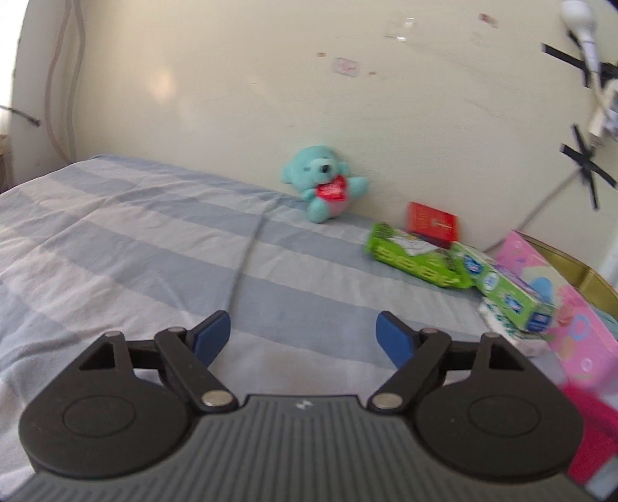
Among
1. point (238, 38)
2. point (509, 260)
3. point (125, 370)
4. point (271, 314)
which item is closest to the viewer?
point (125, 370)

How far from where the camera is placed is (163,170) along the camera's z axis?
0.40 metres

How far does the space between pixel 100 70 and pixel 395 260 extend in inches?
23.31

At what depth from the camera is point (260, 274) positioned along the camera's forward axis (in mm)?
241

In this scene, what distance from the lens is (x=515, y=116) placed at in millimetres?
325

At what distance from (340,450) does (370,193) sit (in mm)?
413

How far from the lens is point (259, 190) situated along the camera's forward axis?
0.42 metres

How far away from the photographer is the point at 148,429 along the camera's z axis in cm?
4.7

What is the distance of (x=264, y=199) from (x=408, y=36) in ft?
1.04

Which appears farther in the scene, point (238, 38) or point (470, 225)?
point (470, 225)

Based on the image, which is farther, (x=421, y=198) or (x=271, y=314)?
(x=421, y=198)

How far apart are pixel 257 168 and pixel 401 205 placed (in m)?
0.23

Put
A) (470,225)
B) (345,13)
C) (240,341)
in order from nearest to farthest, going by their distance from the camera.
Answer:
(240,341)
(345,13)
(470,225)

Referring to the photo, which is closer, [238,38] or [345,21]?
[345,21]

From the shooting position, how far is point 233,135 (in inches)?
16.08

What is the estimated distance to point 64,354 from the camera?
120mm

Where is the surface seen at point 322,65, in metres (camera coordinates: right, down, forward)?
(0.029, -0.258, 0.343)

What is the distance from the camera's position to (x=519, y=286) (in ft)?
0.72

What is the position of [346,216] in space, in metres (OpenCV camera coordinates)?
(0.064, -0.047, 0.408)

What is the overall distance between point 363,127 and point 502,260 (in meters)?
0.30

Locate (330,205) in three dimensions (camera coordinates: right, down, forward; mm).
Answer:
(37, -56, 365)

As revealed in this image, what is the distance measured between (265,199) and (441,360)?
34.3cm

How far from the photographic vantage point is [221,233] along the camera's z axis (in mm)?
281
